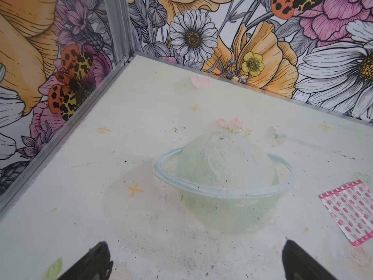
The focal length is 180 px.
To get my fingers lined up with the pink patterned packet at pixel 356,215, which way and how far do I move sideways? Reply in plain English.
The left/right gap between the gripper fingers and the pink patterned packet at pixel 356,215 measures 11.5 in to the right.
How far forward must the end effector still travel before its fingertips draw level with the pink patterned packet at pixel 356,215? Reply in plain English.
In the pointing direction, the distance still to close between the jaws and the pink patterned packet at pixel 356,215 is 6.9 in.
